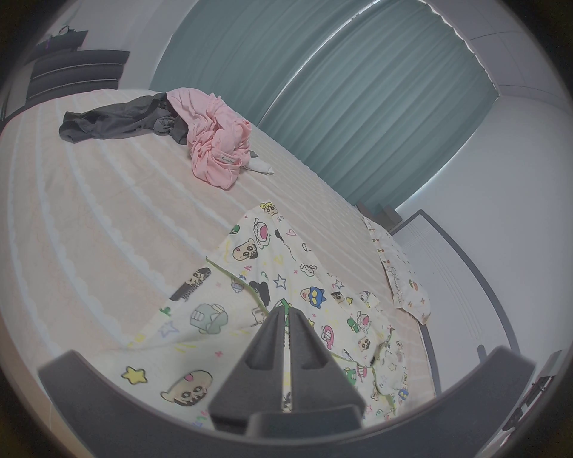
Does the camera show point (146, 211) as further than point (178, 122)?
No

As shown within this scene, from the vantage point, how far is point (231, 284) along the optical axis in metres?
0.21

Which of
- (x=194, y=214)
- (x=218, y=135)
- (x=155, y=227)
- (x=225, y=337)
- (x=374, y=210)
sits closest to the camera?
(x=225, y=337)

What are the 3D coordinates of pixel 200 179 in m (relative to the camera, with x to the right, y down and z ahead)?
(-0.195, -0.114, 0.316)

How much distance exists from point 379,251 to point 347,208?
1.307ft

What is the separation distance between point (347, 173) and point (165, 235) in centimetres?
154.4

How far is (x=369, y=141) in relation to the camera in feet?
3.93

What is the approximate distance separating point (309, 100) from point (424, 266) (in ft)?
5.26

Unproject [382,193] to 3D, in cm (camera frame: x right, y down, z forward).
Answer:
(101.6, -37.5, 145.2)

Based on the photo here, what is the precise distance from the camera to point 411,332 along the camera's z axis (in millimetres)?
477

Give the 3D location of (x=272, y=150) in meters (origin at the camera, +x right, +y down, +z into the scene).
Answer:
(-0.076, -0.459, 0.844)

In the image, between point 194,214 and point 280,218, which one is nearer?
point 194,214

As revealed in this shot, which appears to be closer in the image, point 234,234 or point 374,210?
point 234,234

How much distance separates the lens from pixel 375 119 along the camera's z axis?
3.513ft

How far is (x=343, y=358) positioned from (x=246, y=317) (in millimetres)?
205

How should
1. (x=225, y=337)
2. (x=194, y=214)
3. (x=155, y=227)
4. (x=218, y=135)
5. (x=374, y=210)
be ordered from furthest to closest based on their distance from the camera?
(x=374, y=210) > (x=218, y=135) > (x=194, y=214) > (x=155, y=227) > (x=225, y=337)

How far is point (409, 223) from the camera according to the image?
3.840 ft

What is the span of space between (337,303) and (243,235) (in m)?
0.24

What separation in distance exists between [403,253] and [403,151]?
39.10 inches

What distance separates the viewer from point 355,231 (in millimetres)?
814

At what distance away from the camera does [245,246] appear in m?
0.27

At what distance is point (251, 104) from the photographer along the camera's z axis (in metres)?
1.18

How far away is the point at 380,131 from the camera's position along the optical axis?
1121 millimetres
